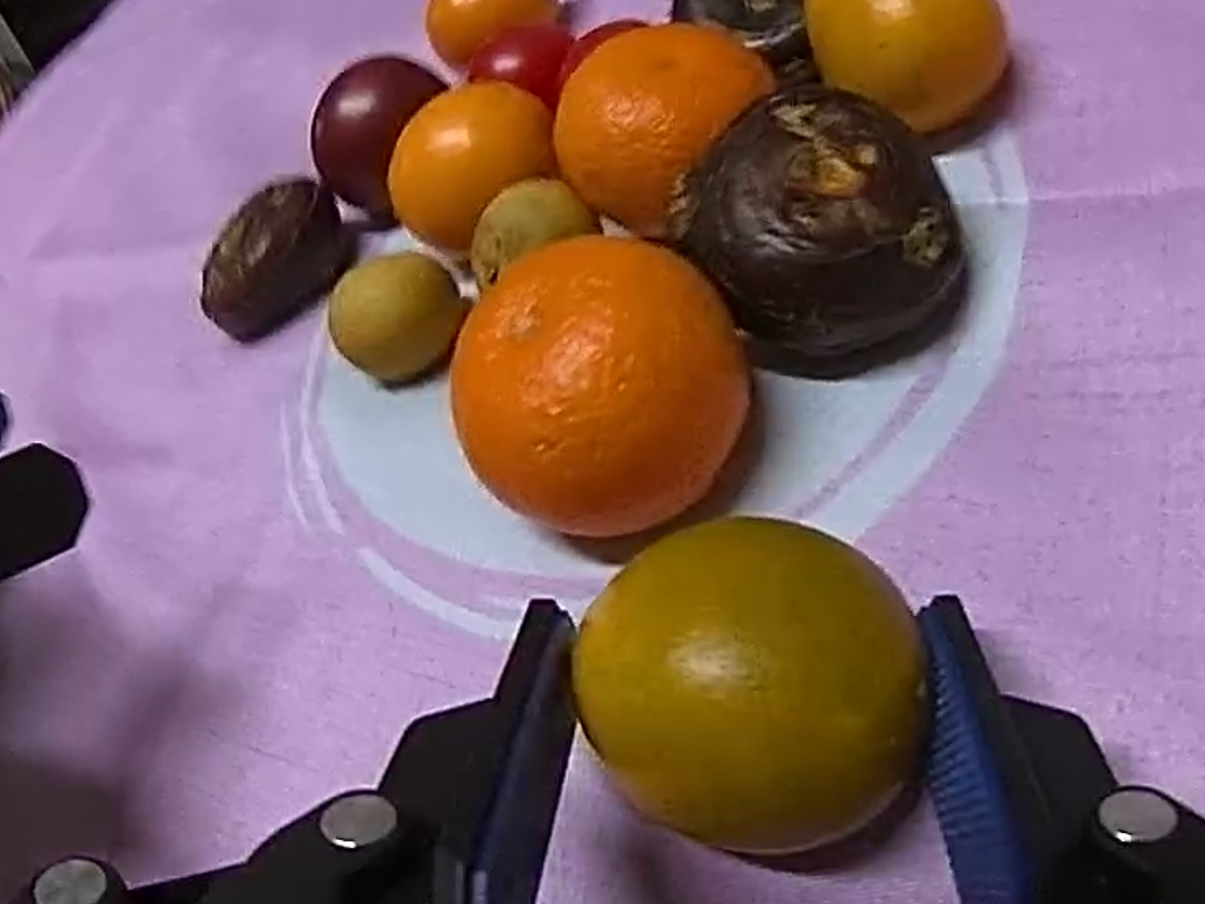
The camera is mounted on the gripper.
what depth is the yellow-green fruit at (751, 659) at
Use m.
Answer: 0.098
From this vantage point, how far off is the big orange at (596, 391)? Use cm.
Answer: 13.6
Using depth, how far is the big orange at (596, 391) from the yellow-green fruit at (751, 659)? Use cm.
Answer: 5.0
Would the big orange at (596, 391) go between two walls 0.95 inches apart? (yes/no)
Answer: No.
